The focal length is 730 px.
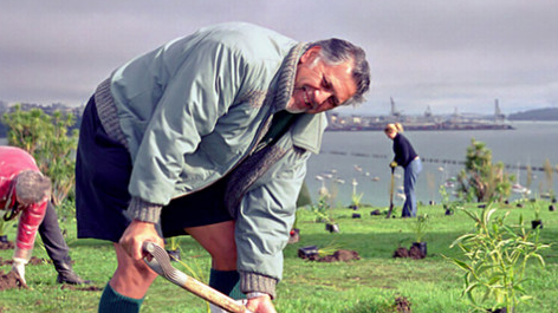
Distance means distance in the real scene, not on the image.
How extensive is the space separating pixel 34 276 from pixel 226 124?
17.9 feet

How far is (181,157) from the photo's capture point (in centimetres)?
289

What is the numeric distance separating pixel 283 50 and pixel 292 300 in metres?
3.52

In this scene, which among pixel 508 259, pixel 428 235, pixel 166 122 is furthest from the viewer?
pixel 428 235

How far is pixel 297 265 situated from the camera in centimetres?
852

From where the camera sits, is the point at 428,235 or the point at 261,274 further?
the point at 428,235

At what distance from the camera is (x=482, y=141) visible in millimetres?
24717

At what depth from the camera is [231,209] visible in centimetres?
336

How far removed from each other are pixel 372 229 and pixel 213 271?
8910 mm

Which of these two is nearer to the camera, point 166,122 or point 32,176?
point 166,122

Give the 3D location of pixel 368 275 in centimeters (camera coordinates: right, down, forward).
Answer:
(96, 129, 776)

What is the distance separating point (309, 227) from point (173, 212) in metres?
9.80

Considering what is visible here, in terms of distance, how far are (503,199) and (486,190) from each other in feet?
4.44

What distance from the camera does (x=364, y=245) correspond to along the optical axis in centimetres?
1028

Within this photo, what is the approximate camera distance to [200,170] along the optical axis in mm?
3121

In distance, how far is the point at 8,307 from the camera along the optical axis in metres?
6.20

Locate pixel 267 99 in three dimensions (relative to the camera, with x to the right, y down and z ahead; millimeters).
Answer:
(-45, -232, 2989)

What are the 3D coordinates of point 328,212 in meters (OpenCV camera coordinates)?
(0.96, 1.08, 14.09)

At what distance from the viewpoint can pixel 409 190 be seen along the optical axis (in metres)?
13.9

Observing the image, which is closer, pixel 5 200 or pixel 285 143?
pixel 285 143

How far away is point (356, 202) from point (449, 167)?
2728 cm

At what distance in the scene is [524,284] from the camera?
6670 millimetres

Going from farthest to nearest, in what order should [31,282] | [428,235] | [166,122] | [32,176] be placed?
[428,235] → [31,282] → [32,176] → [166,122]
